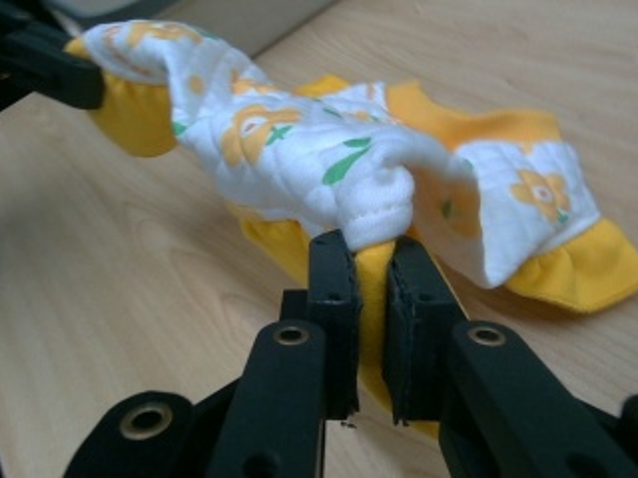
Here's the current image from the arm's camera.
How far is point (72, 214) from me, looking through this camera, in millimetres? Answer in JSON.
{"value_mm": 320}
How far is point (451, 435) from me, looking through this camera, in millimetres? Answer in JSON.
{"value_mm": 70}
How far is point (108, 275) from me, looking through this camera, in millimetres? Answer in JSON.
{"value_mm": 270}
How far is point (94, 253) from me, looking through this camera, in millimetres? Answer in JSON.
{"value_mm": 285}
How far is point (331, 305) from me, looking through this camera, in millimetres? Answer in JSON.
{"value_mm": 72}
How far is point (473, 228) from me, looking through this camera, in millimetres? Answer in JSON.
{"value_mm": 132}
